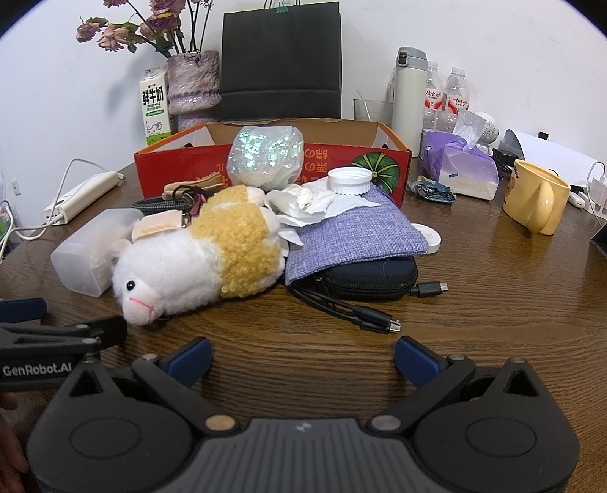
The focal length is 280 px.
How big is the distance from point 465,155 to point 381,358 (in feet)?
1.067

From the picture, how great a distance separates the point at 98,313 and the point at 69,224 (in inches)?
9.96

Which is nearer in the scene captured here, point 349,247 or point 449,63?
point 349,247

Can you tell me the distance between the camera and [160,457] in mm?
41

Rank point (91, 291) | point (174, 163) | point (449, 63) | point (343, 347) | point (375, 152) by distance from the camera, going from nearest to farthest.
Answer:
1. point (343, 347)
2. point (91, 291)
3. point (375, 152)
4. point (174, 163)
5. point (449, 63)

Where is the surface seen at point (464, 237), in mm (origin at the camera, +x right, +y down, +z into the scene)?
(167, -37, 262)

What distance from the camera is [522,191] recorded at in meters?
0.279

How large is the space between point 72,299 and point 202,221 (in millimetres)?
153

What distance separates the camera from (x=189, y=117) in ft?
1.750

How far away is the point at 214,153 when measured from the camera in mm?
277

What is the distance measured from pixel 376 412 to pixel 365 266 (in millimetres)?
88

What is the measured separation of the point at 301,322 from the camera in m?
0.175

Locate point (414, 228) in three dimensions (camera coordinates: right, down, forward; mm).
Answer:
(77, -31, 187)

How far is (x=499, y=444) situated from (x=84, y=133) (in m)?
1.159

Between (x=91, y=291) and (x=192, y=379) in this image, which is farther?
(x=91, y=291)

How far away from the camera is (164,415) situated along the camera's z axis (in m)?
0.053

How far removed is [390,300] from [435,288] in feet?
0.114

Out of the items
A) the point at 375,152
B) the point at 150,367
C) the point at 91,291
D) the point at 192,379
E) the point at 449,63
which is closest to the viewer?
the point at 150,367

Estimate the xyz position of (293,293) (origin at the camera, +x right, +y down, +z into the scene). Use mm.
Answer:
(-9, 14, 192)

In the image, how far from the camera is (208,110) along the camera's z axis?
0.539m

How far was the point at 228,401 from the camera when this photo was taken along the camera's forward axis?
131 millimetres

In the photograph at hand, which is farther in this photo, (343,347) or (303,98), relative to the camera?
(303,98)

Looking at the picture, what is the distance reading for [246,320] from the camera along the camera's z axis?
0.577ft
